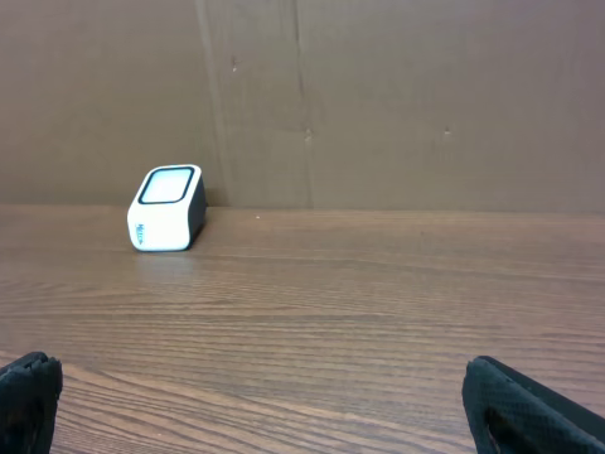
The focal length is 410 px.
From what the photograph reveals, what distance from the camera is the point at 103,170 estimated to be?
2.456 feet

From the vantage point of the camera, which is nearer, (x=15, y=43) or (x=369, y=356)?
(x=369, y=356)

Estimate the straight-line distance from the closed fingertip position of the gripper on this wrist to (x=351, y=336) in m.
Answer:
0.299

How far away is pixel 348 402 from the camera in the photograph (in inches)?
12.37

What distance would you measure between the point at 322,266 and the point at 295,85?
0.883 feet

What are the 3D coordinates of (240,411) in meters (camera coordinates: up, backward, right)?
(-0.142, -0.312, -0.048)

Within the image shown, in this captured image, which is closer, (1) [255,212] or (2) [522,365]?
(2) [522,365]

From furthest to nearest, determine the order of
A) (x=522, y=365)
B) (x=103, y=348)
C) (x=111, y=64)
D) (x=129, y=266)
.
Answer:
(x=111, y=64) → (x=129, y=266) → (x=103, y=348) → (x=522, y=365)

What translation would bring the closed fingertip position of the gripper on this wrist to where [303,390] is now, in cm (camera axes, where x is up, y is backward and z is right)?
(-9.6, -23.2, 0.8)

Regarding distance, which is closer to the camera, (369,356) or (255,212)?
(369,356)

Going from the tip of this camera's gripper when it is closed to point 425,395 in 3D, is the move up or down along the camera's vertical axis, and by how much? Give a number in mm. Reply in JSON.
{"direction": "down", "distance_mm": 93}

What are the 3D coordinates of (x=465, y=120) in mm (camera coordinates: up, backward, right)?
(139, -550, 212)

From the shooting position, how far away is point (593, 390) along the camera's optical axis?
31.2 centimetres

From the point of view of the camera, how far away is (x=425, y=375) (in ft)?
1.097

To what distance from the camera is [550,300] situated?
0.405m

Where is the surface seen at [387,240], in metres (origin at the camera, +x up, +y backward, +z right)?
(-0.017, -0.541, 0.109)

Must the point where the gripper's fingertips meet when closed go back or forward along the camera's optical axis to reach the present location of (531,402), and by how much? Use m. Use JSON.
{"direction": "back", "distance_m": 0.017}

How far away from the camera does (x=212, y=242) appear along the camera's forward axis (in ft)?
1.900

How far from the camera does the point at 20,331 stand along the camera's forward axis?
42.1 centimetres

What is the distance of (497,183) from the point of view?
0.575 m

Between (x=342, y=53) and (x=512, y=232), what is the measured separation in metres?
0.318

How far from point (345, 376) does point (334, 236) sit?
25.2 cm

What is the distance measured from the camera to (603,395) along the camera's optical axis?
0.307 meters

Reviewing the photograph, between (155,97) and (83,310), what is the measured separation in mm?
370

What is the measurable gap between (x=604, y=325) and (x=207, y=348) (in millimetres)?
349

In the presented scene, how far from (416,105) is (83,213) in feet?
1.965

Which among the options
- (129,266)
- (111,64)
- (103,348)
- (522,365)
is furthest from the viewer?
(111,64)
